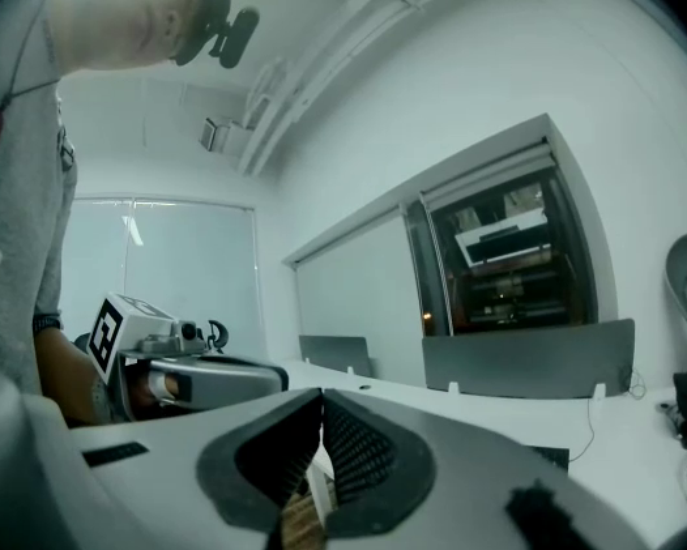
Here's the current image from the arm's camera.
Query: Quick sanity check: the spot at pixel [442, 358] more than 40 cm out from the camera?
[a] Yes
[b] No
Result: [a] Yes
Query: Quick sanity check: the spot at pixel [451, 361] more than 30 cm out from the camera?
[a] Yes
[b] No
Result: [a] Yes
Query: Quick sanity check: the spot at pixel [415, 271] more than 60 cm out from the camera?
[a] No
[b] Yes
Result: [b] Yes
Query: Quick sanity check: the spot at pixel [259, 254] more than 360 cm out from the camera?
[a] No
[b] Yes
Result: [a] No
